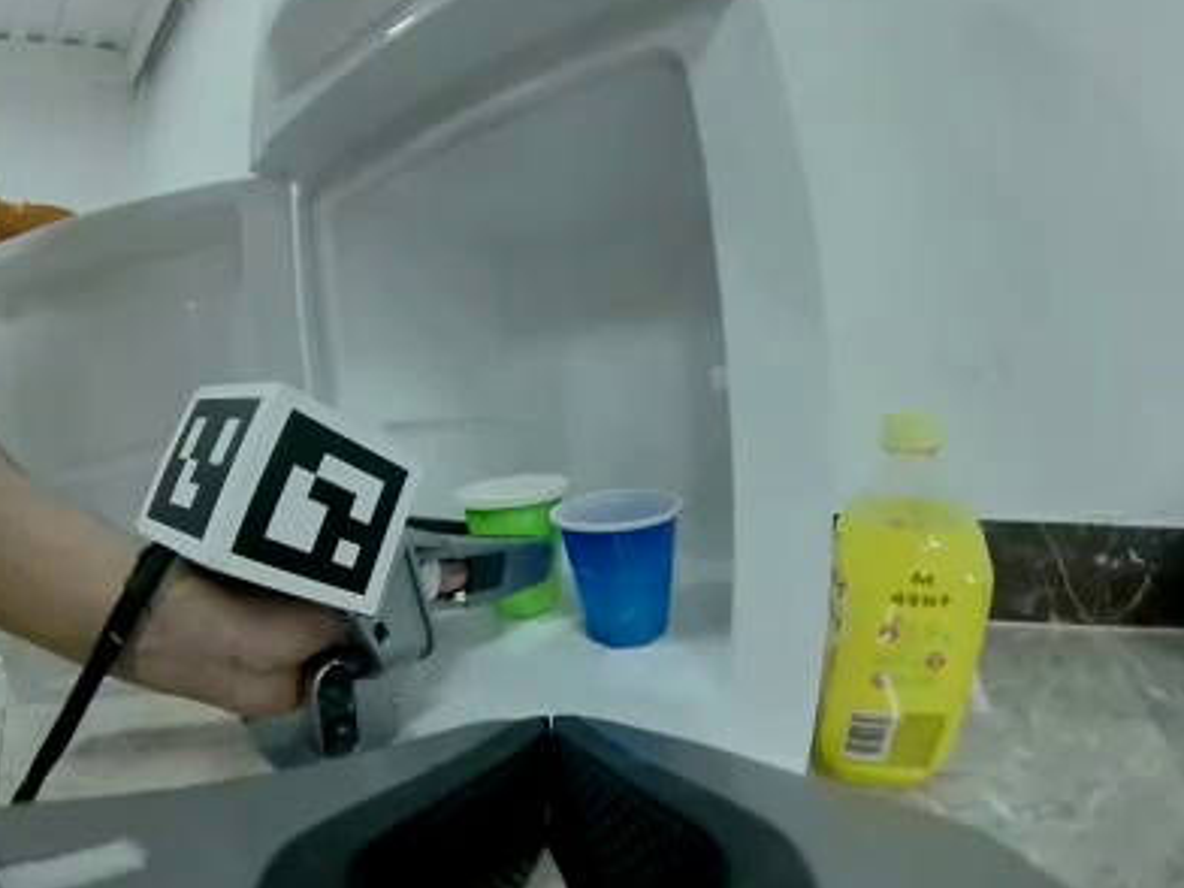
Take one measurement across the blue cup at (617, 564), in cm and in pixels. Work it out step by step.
Real span ≈ 10.0 cm
Edge pixels: (617, 490), (617, 647)
Span in the image = 647 - 490 = 157 px
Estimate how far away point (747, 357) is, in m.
0.17
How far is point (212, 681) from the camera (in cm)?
16.1
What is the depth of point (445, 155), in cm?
22.8
